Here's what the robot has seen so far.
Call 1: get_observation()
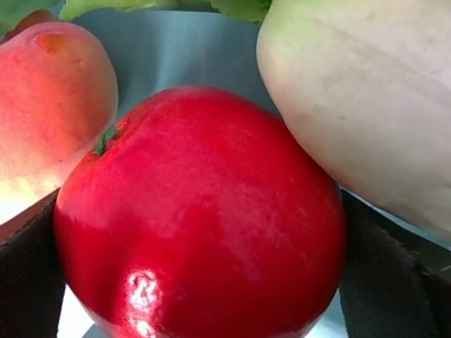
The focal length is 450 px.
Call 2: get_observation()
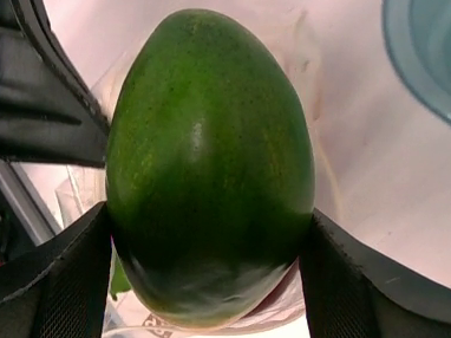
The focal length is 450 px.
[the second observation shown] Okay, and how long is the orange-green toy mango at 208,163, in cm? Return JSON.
{"result_cm": 9.9}

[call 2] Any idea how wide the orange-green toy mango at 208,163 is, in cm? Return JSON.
{"result_cm": 6.2}

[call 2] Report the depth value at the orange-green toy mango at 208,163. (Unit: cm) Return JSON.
{"result_cm": 11.6}

